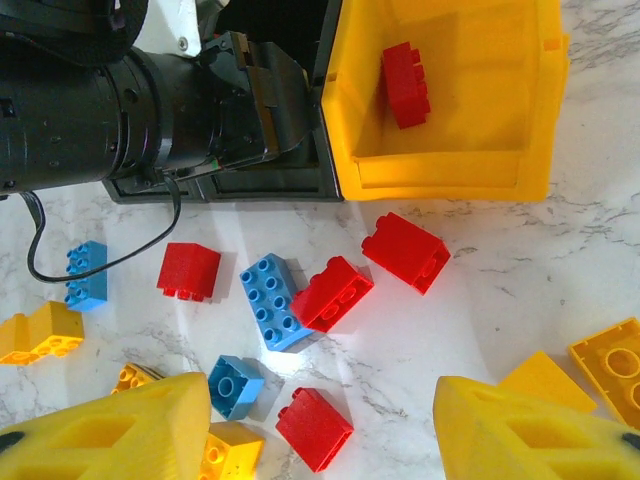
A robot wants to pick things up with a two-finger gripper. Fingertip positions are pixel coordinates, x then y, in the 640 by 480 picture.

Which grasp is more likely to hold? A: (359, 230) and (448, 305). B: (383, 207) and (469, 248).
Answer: A

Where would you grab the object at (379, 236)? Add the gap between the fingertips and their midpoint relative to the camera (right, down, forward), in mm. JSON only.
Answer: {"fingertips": [[406, 302], [424, 220]], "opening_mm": 55, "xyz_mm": [61, 11, 251]}

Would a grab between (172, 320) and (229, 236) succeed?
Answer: Yes

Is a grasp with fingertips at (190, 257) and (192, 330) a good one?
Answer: No

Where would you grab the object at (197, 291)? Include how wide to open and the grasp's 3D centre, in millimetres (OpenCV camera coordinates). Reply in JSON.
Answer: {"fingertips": [[176, 306], [212, 241]], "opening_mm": 62, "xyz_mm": [-106, 26, 331]}

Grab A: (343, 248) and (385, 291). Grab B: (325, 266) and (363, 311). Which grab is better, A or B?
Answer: B

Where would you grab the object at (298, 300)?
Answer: [[298, 271], [376, 324]]

